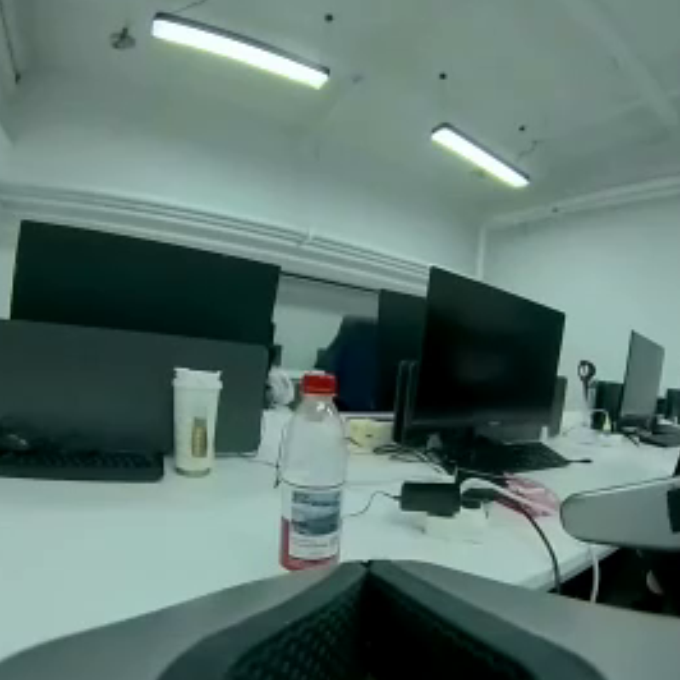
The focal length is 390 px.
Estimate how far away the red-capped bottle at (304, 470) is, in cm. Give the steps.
True span ≈ 6.1 cm
Opposite edges: (279, 470), (346, 470)
Apparent span = 346 − 279 = 67 px
Depth = focal length × true span / apparent span = 390 × 6.1 / 67 = 35.5 cm
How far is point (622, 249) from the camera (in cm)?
309.0
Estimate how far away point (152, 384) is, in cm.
70.4
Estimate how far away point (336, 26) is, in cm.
211.9
